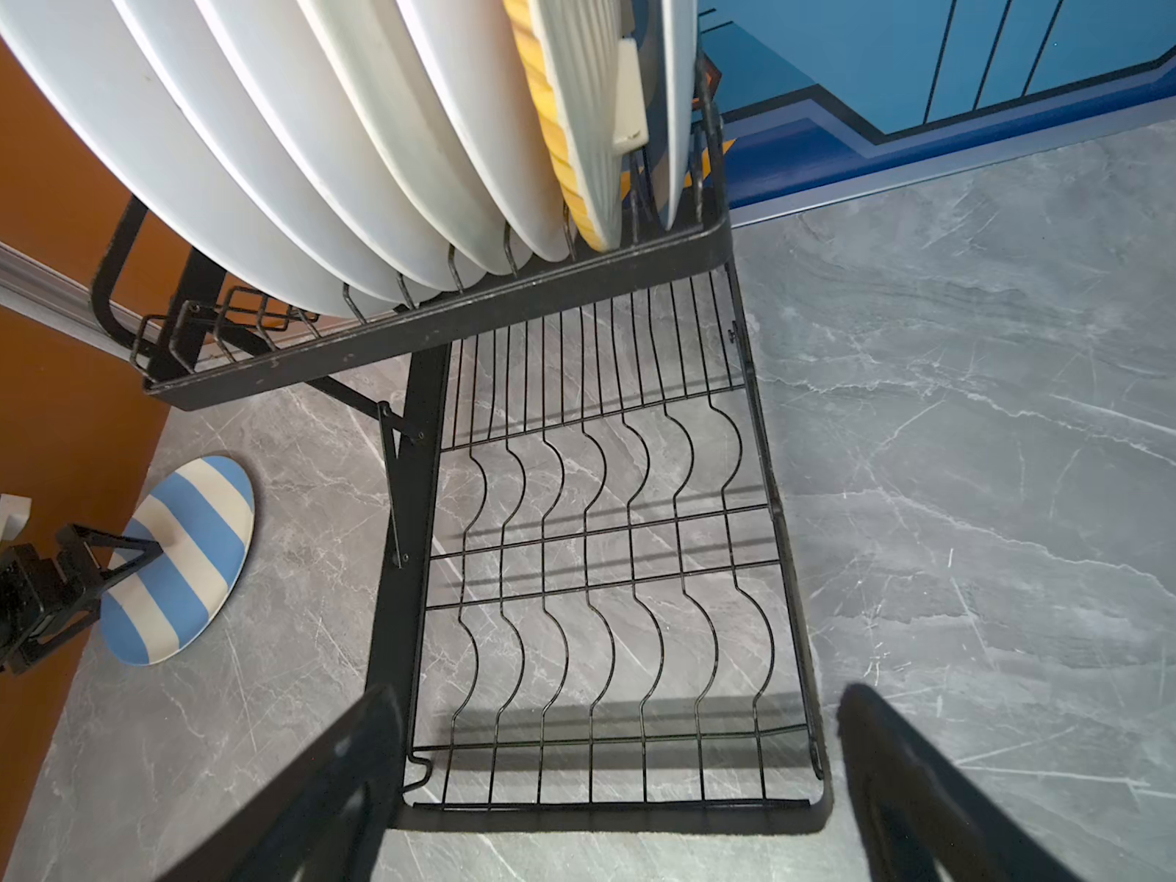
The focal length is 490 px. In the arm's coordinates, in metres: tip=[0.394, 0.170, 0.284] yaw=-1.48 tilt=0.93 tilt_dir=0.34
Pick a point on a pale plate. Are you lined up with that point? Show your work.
Pale plate: pixel (68, 38)
Where the gripper would land if lowered vertically: (749, 687)
Offset right in the image ≈ -0.121 m
Offset up in the image ≈ 0.139 m
Image right, in the arm's axes = (cos(yaw), sin(yaw)) = (cos(-1.48), sin(-1.48)) = (0.091, -0.996)
Image up, in the arm's axes = (-sin(yaw), cos(yaw)) = (0.996, 0.091)
Move = offset right * image right + offset up * image up = -0.121 * (0.091, -0.996) + 0.139 * (0.996, 0.091) = (0.127, 0.133) m
Target = tip + move = (0.394, 0.170) + (0.127, 0.133) = (0.521, 0.303) m
Distance to move = sqrt(0.127^2 + 0.133^2) = 0.184 m
Lined up (within 0.02 m)? 0.184 >= 0.02, so no
